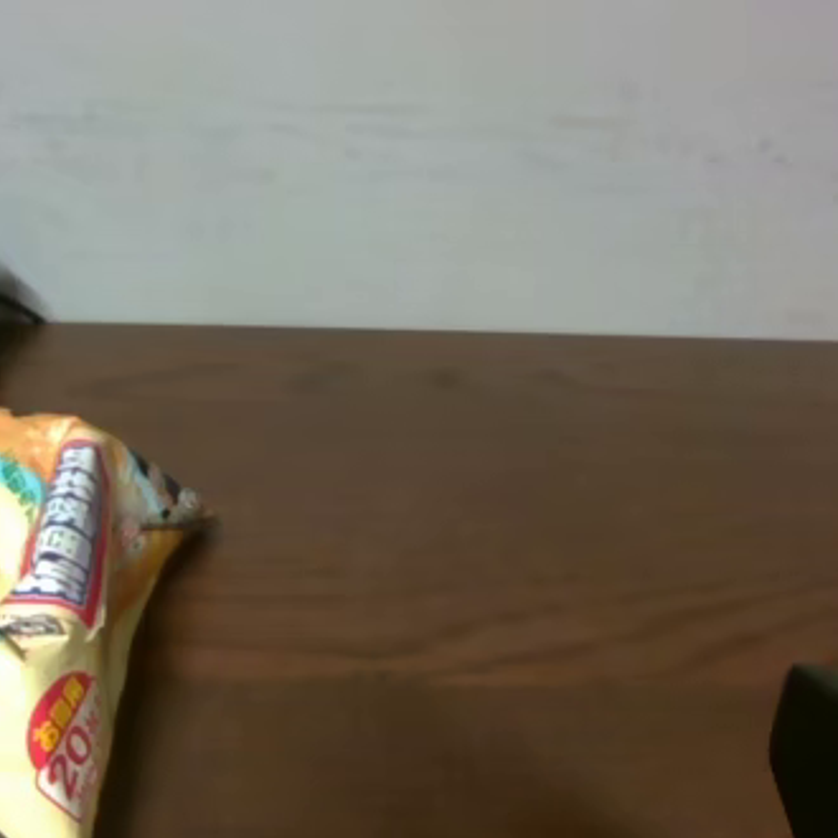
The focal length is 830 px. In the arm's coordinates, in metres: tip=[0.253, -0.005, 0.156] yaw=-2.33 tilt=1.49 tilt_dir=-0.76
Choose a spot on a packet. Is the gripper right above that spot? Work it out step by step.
Packet: pixel (72, 516)
Where the gripper would land: below the picture
Offset right in the picture ~ -0.087 m
Offset up in the picture ~ 0.160 m
Picture right, in the arm's axes = (cos(yaw), sin(yaw)) = (cos(-2.33), sin(-2.33)) = (-0.688, -0.725)
Picture up, in the arm's axes = (-sin(yaw), cos(yaw)) = (0.725, -0.688)
Move = offset right * picture right + offset up * picture up = -0.087 * (-0.688, -0.725) + 0.160 * (0.725, -0.688) = (0.176, -0.047) m
Goal = tip + move = (0.253, -0.005) + (0.176, -0.047) = (0.429, -0.052) m
Length of the move = sqrt(0.176**2 + (-0.047)**2) = 0.182 m
Lined up (within 0.02 m)? 0.182 >= 0.02, so no
